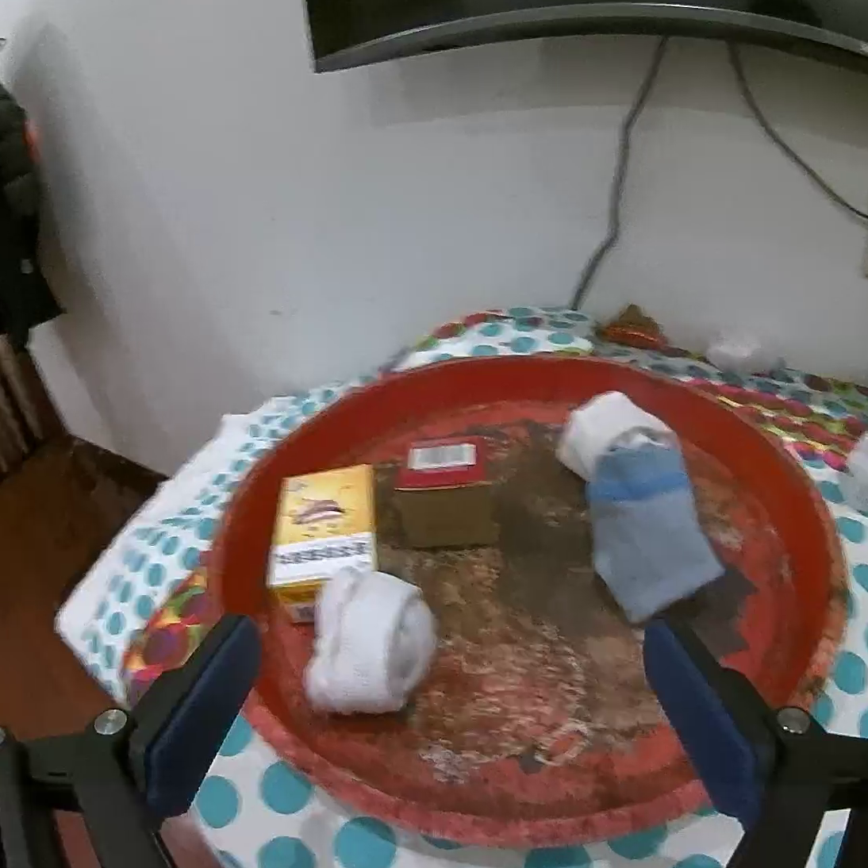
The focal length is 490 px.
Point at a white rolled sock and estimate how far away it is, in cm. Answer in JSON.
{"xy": [369, 644], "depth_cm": 16.8}
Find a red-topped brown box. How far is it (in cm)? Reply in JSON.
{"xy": [444, 497], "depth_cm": 23.9}
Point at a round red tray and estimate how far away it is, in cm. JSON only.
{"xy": [804, 513], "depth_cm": 21.4}
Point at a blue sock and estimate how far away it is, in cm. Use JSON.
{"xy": [653, 537], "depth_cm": 19.5}
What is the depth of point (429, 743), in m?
0.176
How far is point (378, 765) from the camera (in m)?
0.169
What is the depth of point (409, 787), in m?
0.161
